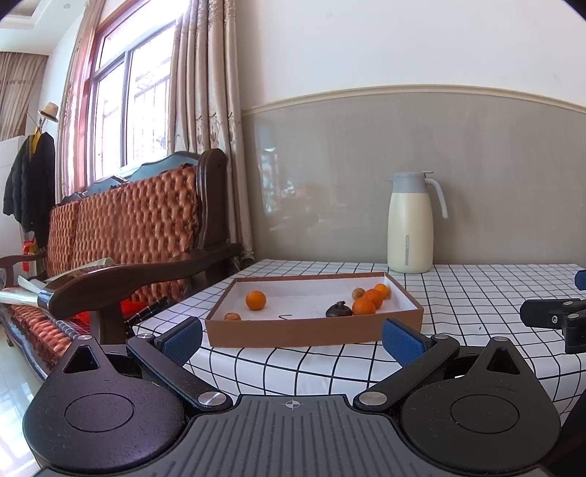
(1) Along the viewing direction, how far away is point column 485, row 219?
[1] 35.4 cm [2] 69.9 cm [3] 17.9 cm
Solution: 2
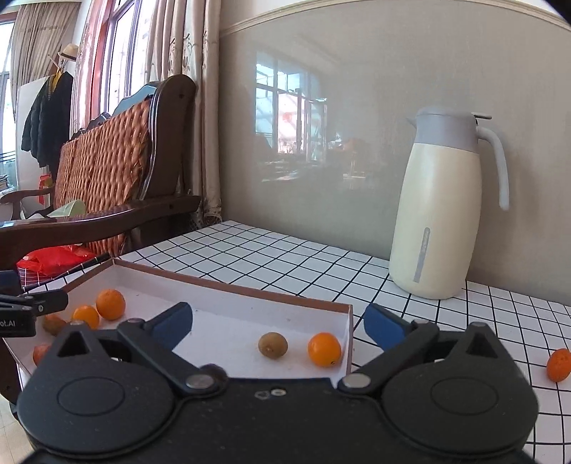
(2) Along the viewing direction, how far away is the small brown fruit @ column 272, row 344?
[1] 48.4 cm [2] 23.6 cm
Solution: 2
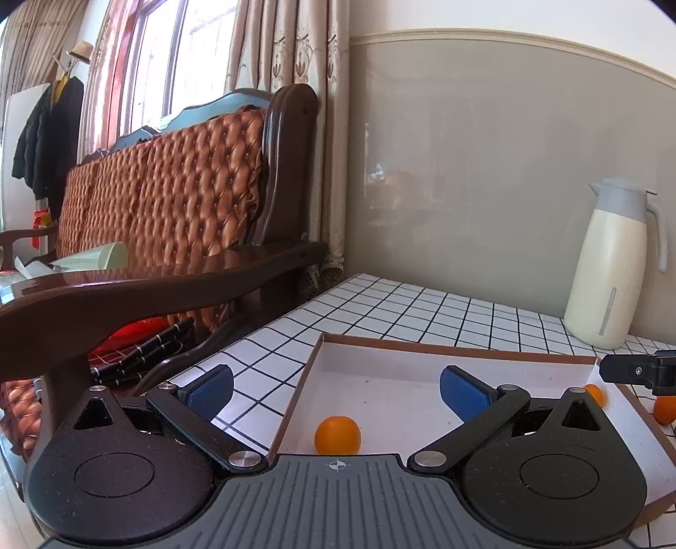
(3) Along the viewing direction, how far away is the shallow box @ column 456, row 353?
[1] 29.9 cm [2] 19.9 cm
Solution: 1
